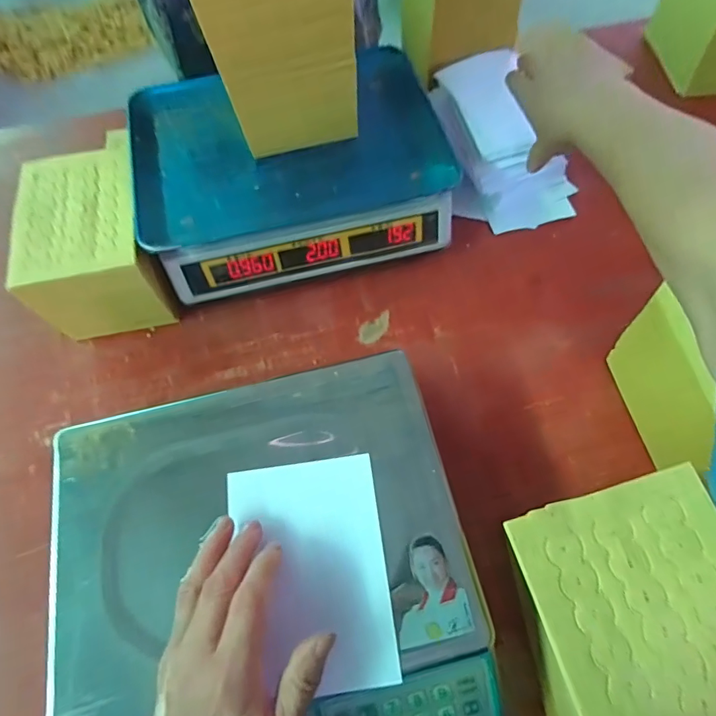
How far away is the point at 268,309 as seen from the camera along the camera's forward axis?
53.3 cm

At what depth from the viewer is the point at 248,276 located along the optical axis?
1.649 feet

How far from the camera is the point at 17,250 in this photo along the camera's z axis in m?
0.439

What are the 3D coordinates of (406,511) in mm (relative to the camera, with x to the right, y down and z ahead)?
(36, 114, 335)

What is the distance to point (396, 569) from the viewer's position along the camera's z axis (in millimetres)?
319

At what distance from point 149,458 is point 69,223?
261 mm

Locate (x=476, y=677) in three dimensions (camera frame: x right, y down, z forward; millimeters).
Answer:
(83, 225, 314)

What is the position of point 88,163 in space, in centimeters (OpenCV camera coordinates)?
(-28.3, -20.4, 48.7)

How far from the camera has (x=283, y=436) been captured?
1.201 feet

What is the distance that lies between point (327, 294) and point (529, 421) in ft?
0.867

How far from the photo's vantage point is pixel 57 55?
6.522ft

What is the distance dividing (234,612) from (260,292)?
1.175 ft

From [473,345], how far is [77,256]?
405 mm

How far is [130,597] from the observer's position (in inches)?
12.73

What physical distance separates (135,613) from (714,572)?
0.367m

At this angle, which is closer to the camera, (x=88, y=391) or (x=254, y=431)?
(x=254, y=431)

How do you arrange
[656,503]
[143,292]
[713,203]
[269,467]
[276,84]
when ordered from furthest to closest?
[143,292] → [276,84] → [269,467] → [656,503] → [713,203]

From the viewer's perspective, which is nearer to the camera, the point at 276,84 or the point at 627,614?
the point at 627,614

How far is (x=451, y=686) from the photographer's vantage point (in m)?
0.314

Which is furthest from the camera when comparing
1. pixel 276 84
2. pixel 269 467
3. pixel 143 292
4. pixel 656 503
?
pixel 143 292

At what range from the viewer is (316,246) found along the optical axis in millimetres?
496

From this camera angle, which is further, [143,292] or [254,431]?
[143,292]

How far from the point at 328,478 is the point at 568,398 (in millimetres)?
277
